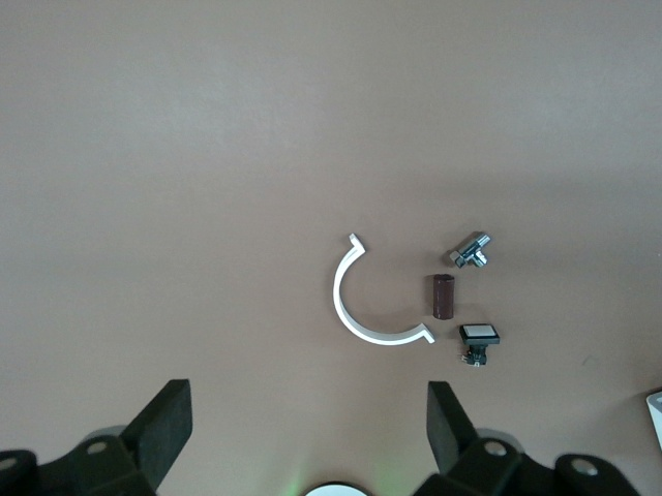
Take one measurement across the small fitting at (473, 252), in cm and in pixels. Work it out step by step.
True span ≈ 3.9 cm
Edges: (466, 243), (482, 265)
Apparent span = √((482 - 466)² + (265 - 243)²) = 27 px
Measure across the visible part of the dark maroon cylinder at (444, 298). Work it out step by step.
True span ≈ 6.6 cm
Edges: (444, 274), (444, 319)
Apparent span = 319 - 274 = 45 px
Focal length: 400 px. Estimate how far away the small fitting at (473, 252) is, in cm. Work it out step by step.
Depth = focal length × true span / apparent span = 400 × 3.9 / 27 = 57.8 cm
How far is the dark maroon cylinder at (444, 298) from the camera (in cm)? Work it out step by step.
Depth = focal length × true span / apparent span = 400 × 6.6 / 45 = 58.7 cm
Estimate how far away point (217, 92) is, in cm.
53.5
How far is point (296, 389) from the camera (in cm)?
64.7
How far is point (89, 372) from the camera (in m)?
0.66
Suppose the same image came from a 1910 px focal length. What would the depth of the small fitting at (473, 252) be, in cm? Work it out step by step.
Depth = focal length × true span / apparent span = 1910 × 3.9 / 27 = 275.9 cm
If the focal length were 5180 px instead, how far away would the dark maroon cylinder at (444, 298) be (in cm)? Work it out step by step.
Depth = focal length × true span / apparent span = 5180 × 6.6 / 45 = 759.7 cm
